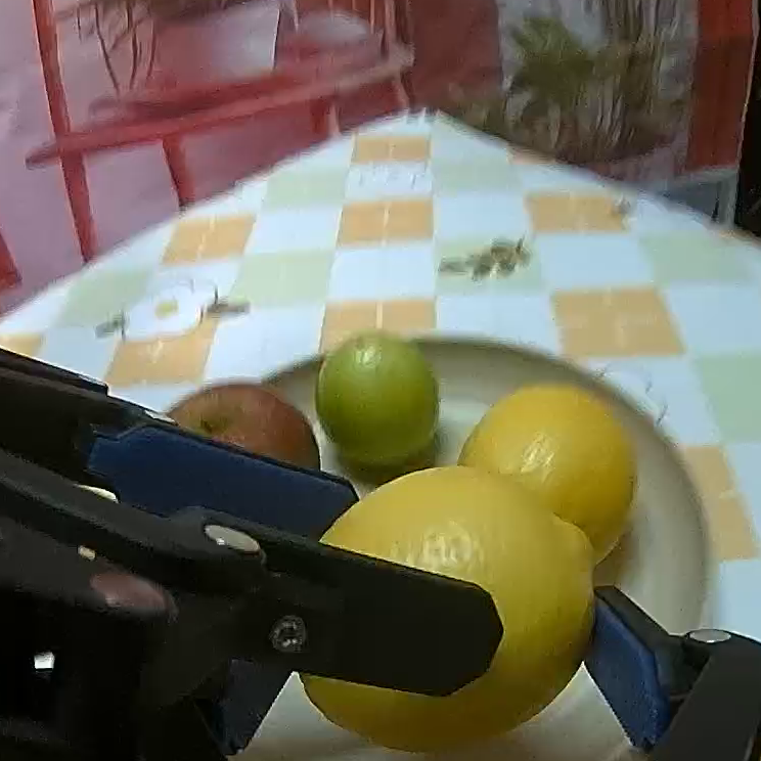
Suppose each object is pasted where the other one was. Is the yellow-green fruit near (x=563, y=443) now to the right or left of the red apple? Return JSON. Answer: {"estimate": "left"}
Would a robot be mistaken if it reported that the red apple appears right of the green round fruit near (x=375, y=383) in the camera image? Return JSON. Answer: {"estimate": "yes"}
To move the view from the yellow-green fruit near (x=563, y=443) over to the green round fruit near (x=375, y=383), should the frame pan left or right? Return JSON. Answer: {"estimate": "left"}
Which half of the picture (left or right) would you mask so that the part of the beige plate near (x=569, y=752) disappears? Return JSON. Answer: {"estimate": "right"}
